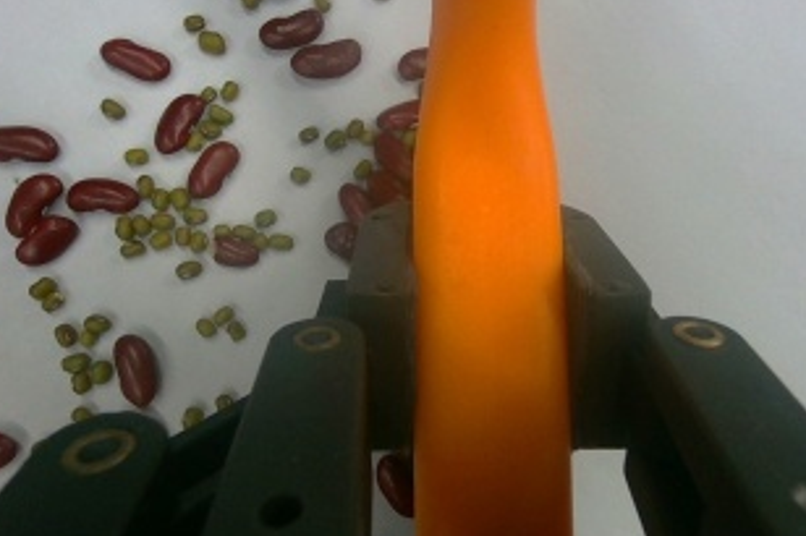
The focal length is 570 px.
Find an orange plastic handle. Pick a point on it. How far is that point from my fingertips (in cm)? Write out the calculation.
Where the fingertips would meet: at (475, 289), depth ≈ 11.2 cm
Orange plastic handle: at (488, 234), depth ≈ 7.6 cm
Ahead = object depth - fingertip depth = 7.6 - 11.2 = -3.6 cm
Right of the fingertips ≈ -0.1 cm
Down from the fingertips ≈ -0.9 cm
Total distance = √(ahead² + right² + down²) = √((-3.6)² + (-0.1)² + (-0.9)²) = 3.7 cm
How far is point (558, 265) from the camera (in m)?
0.080
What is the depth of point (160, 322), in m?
0.134
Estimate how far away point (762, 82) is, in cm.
17.5
